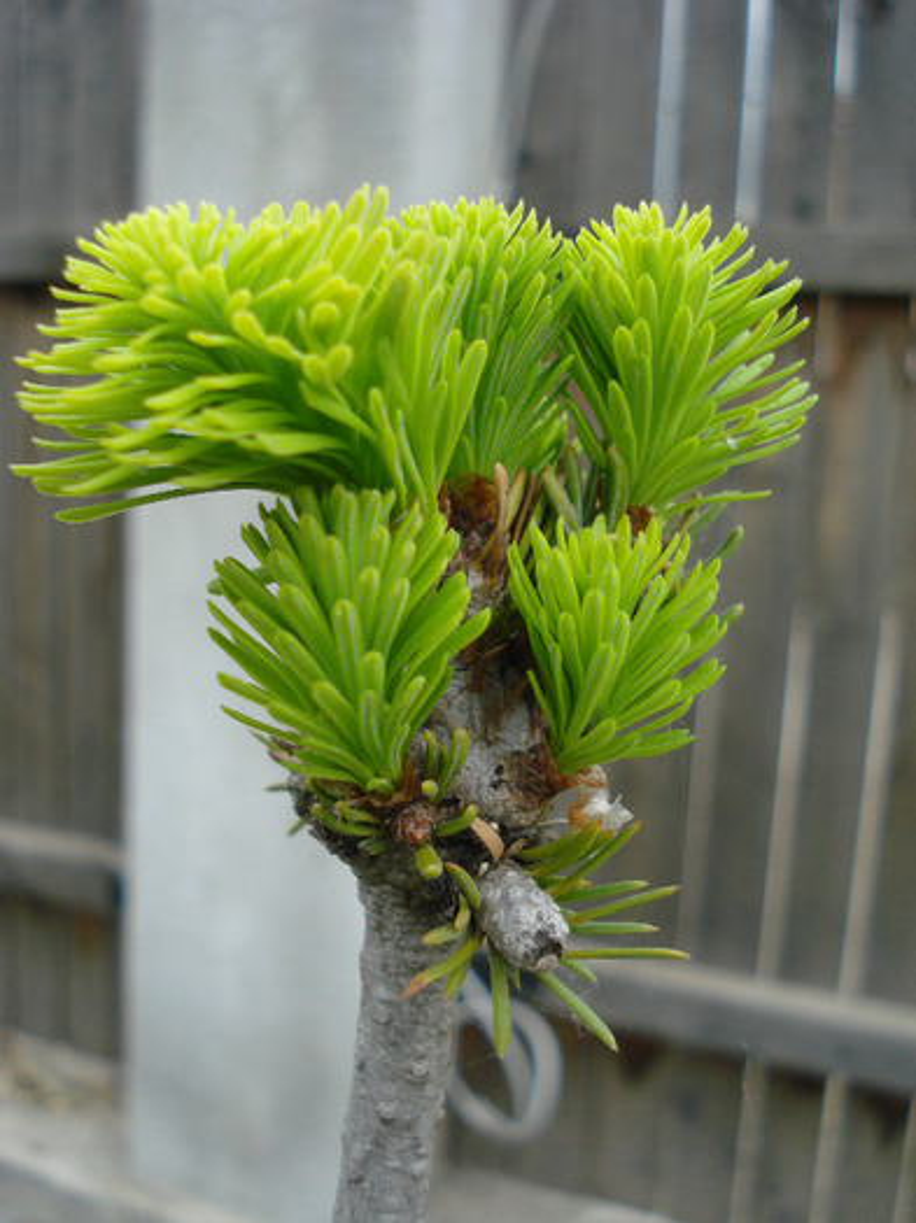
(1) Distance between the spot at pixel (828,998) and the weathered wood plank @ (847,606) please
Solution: Straight line: 1.6 feet.
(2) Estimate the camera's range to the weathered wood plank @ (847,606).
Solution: The camera is 5.5 feet from the weathered wood plank @ (847,606).
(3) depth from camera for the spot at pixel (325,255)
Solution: It's about 1.6 feet away.
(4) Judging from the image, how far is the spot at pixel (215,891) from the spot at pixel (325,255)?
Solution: roughly 4.7 feet
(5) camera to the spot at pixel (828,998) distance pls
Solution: 5.6 feet from the camera.
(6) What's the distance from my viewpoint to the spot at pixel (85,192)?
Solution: About 6.9 feet.
